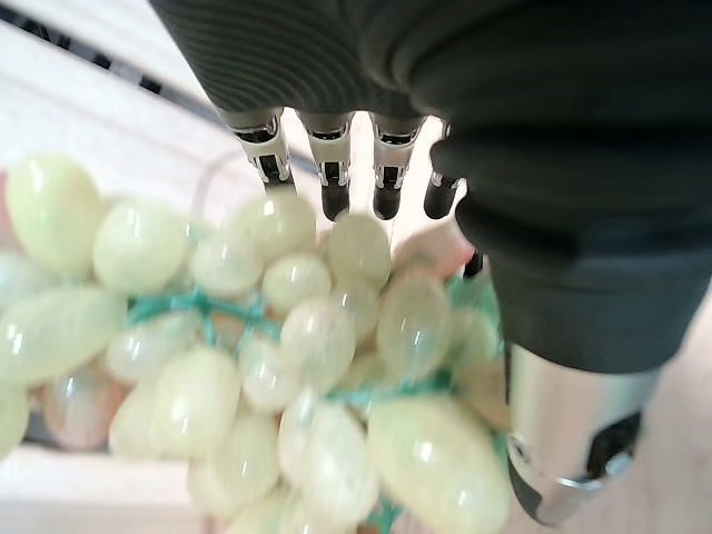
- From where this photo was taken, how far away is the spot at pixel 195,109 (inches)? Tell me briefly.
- Depth: 5.6 in.
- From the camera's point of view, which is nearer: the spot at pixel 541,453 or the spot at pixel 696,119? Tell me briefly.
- That would be the spot at pixel 696,119.
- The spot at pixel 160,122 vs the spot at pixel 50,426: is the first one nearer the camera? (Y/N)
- N
